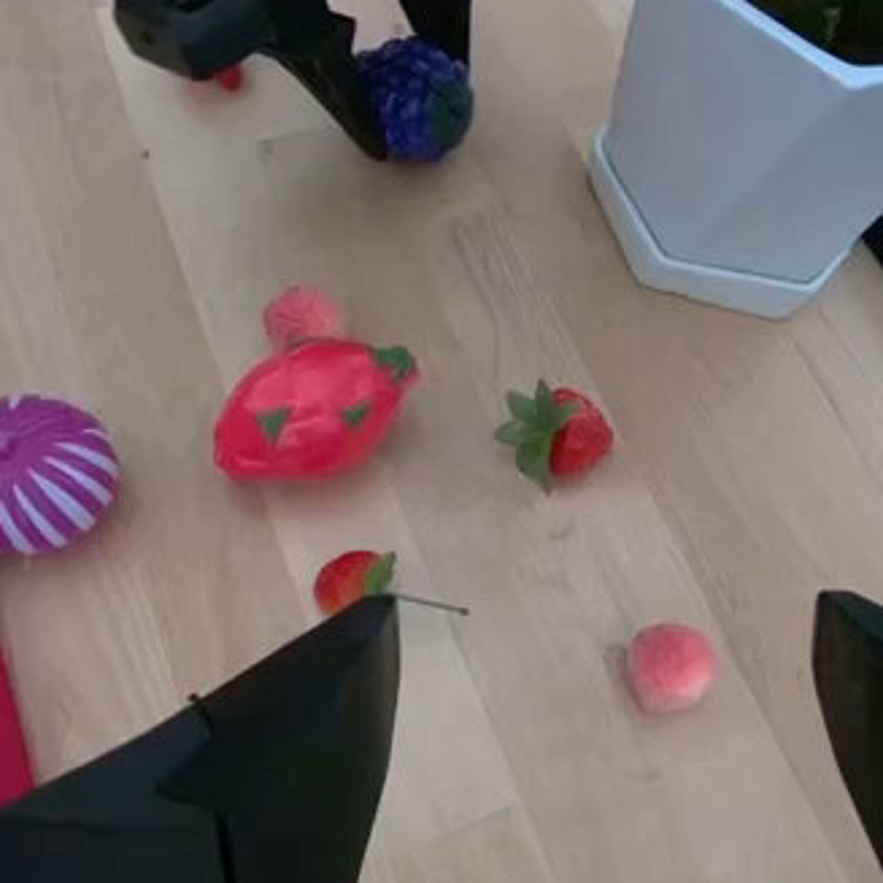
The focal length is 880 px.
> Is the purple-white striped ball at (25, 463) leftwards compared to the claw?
Yes
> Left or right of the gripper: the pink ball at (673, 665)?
Right
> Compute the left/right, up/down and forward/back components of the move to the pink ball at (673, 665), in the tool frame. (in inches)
Right 1.7 inches, down 4.3 inches, forward 6.5 inches
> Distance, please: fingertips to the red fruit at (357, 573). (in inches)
8.1 inches
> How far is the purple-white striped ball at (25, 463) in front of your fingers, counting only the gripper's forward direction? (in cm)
16.4 centimetres
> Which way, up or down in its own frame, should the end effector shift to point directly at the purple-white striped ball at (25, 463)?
Down
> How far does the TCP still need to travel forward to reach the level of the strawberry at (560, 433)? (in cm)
21.4 centimetres
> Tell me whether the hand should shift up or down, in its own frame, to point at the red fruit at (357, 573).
Down
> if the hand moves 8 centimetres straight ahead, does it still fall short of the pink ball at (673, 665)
Yes
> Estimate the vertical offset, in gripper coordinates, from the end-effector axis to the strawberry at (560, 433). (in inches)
Down 1.6 inches
